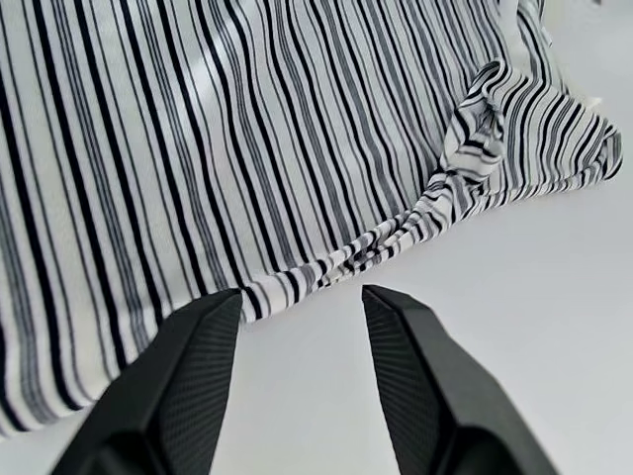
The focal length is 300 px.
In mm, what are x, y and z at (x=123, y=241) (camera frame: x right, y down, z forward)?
(-80, -7, 126)

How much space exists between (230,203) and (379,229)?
76mm

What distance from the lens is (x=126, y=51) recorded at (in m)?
0.14

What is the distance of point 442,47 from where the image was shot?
0.681 feet

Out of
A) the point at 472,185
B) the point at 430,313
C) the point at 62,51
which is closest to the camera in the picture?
the point at 430,313

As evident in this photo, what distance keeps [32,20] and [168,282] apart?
0.425ft

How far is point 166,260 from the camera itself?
130mm

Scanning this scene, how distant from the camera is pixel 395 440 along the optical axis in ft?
0.25

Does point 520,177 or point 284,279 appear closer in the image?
point 284,279

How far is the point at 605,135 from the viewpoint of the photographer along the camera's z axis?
24.0 centimetres

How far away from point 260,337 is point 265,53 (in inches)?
5.78

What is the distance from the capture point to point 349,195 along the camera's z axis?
0.16m

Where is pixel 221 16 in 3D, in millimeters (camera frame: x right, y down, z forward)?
(-46, -122, 150)

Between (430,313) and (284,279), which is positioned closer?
(430,313)

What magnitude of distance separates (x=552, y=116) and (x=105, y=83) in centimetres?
28.5

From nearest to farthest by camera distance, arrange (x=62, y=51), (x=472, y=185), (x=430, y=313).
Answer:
(x=430, y=313) → (x=62, y=51) → (x=472, y=185)

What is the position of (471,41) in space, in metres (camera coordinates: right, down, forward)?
(0.115, -0.159, 0.218)

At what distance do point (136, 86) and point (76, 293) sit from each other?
9.4 cm

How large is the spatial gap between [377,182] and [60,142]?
0.15m

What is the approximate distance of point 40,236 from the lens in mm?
115

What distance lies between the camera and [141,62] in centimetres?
13.8

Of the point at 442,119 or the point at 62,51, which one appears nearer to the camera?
the point at 62,51

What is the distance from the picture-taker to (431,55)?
20.3 cm
